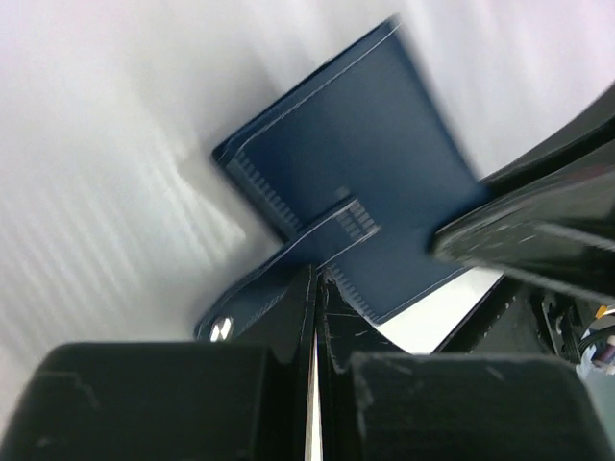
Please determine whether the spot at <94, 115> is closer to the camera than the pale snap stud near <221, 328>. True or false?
True.
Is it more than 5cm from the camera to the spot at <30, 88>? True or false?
True.
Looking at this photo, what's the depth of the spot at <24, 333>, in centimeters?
Roughly 11.5cm from the viewpoint.
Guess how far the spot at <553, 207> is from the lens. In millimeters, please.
Estimated at 141mm.
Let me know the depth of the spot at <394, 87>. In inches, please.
Estimated at 5.1in.
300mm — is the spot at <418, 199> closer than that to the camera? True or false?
True.
